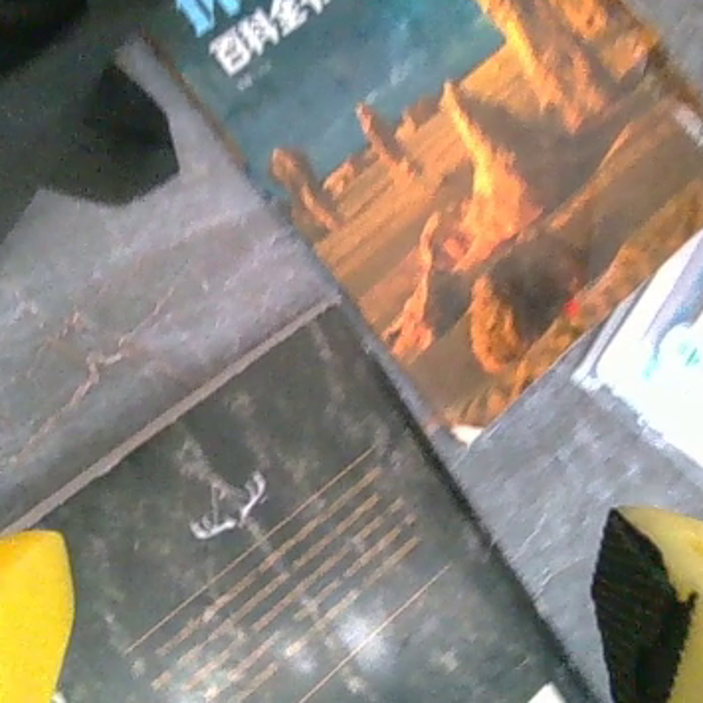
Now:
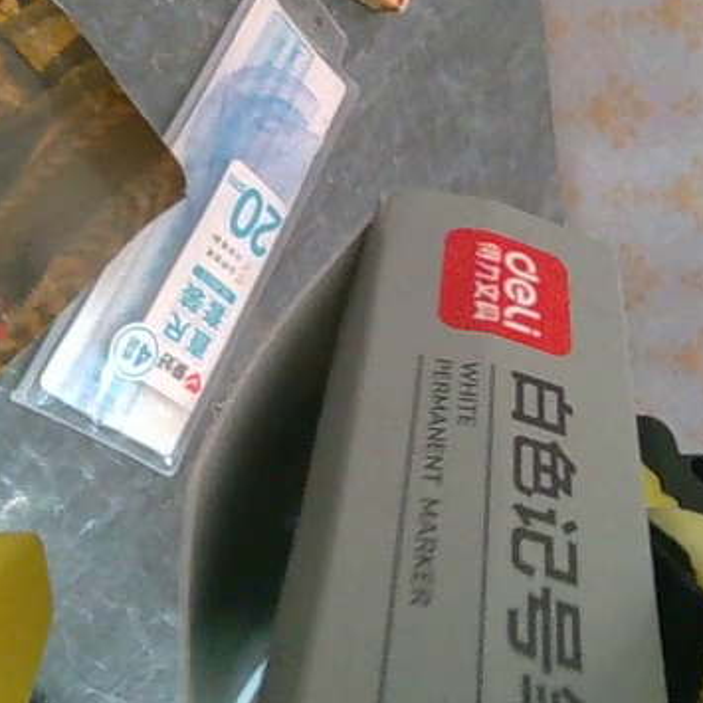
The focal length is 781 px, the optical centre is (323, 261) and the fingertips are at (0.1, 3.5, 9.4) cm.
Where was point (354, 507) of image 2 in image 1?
out of view
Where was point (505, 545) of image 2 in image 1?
out of view
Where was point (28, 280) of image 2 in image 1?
[599, 265]
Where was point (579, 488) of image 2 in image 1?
out of view
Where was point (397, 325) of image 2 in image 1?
out of view
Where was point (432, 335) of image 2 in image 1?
out of view
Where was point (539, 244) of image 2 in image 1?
out of view
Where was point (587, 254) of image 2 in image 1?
out of view
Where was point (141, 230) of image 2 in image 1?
[699, 232]
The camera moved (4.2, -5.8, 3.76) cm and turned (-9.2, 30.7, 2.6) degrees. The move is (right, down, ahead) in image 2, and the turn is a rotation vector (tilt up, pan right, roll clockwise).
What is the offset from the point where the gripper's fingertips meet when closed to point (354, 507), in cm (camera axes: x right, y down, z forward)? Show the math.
In image 1: out of view, so can't triangulate
Depth ~ 7.3 cm
Right of the camera = (x - centre x) * depth / focal length = (354 - 323) * 7.3 / 781 = 0.3 cm
Down from the camera = (y - centre y) * depth / focal length = (507 - 261) * 7.3 / 781 = 2.3 cm
Offset = (right, down, depth) - fingertips = (0.3, 2.3, 7.3) - (0.1, 3.5, 9.4) = (0.2, -1.2, -2.1) cm
Between the fingers? no
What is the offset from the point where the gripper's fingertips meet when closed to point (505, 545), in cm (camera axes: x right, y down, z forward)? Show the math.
In image 1: out of view, so can't triangulate
Depth ~ 7.4 cm
Right of the camera = (x - centre x) * depth / focal length = (505 - 323) * 7.4 / 781 = 1.7 cm
Down from the camera = (y - centre y) * depth / focal length = (545 - 261) * 7.4 / 781 = 2.7 cm
Offset = (right, down, depth) - fingertips = (1.7, 2.7, 7.4) - (0.1, 3.5, 9.4) = (1.6, -0.8, -2.0) cm
Between the fingers? maybe
